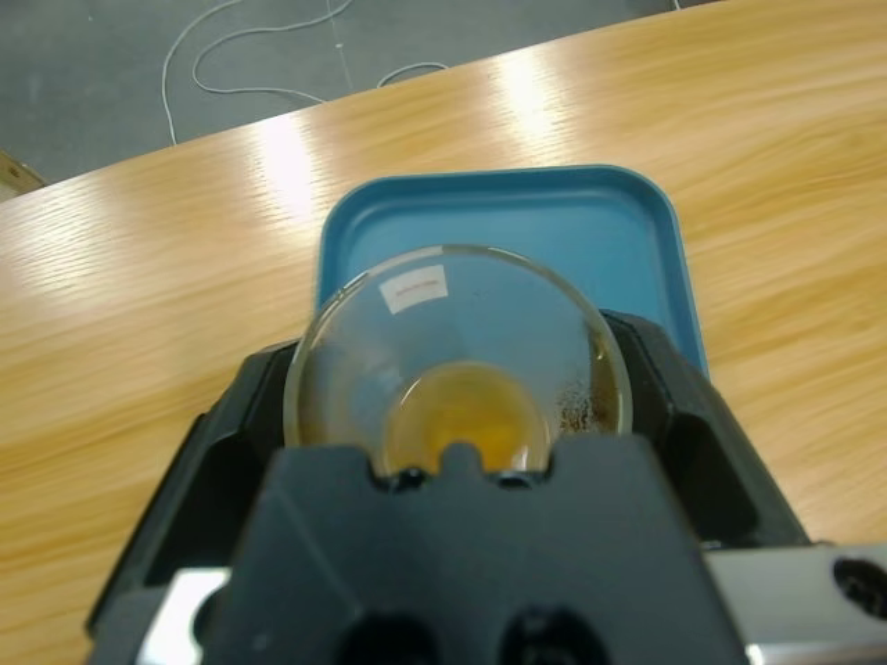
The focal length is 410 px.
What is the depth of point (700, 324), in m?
0.190
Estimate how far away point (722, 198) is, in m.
0.208
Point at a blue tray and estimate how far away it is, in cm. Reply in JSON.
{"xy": [599, 225], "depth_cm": 20.7}
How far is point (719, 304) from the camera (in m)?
0.192
